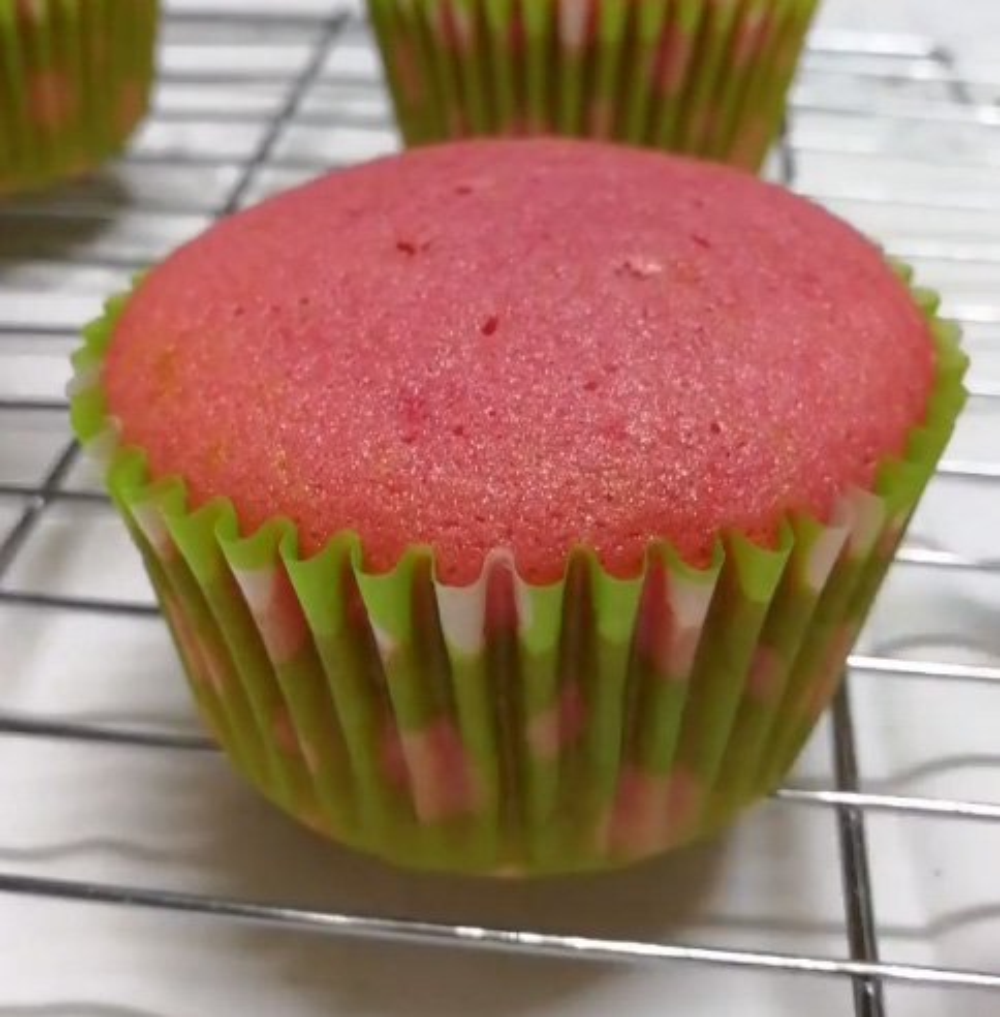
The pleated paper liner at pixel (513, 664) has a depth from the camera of 7 inches.
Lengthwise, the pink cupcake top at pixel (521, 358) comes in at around 3 inches.
